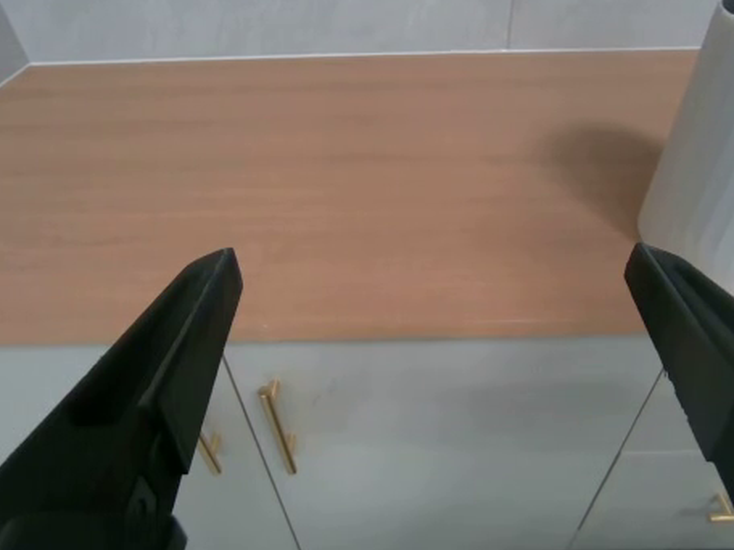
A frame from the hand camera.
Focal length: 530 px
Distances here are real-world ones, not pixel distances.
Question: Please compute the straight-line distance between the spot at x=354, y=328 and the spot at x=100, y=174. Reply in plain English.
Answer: About 15.6in.

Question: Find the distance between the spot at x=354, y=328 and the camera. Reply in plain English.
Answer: Roughly 16.9in.

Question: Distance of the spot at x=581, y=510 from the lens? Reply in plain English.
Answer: 29.7in, roughly.

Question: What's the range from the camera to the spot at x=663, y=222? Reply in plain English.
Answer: Maybe 17.7in.

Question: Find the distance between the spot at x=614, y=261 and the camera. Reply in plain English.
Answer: 18.6in from the camera.

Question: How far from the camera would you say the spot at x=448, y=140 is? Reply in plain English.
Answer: Its depth is about 25.8in.

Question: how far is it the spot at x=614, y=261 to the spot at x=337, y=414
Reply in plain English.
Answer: Looks like 12.3in.

